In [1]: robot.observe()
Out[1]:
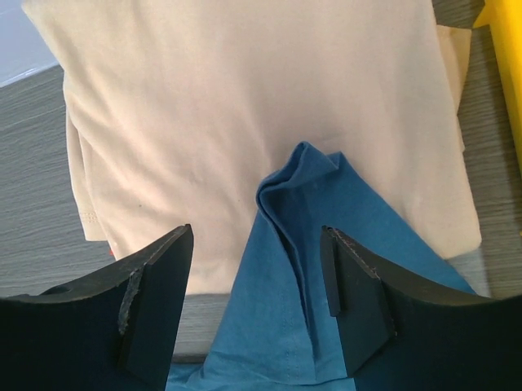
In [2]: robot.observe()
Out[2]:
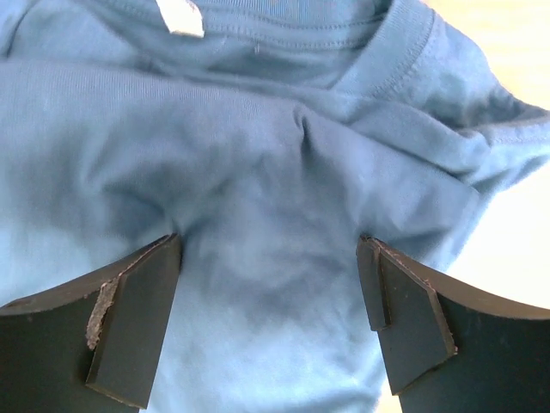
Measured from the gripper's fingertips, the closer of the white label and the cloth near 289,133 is the cloth.
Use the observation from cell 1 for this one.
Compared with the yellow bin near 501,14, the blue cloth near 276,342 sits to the left in the photo.
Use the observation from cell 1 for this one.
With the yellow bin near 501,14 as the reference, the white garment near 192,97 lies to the left in the picture.
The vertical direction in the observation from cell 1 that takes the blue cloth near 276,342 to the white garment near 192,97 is up.
